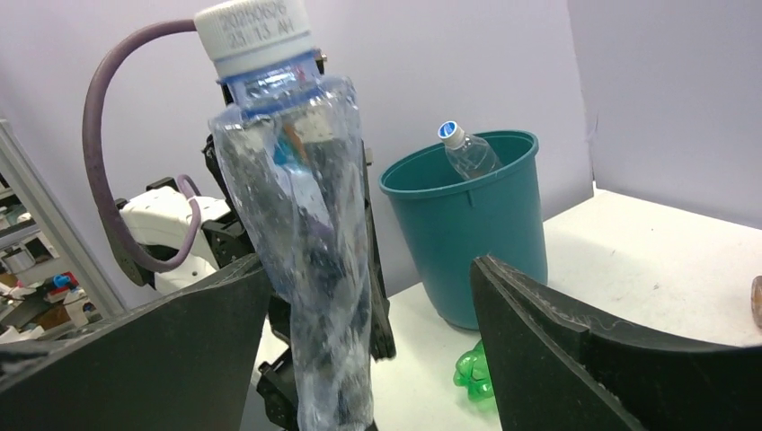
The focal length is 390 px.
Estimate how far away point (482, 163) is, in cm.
55.7
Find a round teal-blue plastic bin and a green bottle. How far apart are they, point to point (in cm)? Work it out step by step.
Round teal-blue plastic bin: pixel (472, 219), depth ≈ 51.1 cm
Green bottle: pixel (472, 377), depth ≈ 48.8 cm
Offset in the image plane ≈ 19.9 cm
Depth offset = 51.1 - 48.8 = 2.3 cm
Total distance = √(offset in the image plane² + depth offset²) = √(19.9² + 2.3²) = 20.0 cm
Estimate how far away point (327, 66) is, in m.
0.684
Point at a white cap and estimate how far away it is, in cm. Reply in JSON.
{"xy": [255, 33], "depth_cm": 10.3}
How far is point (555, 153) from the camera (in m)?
0.895
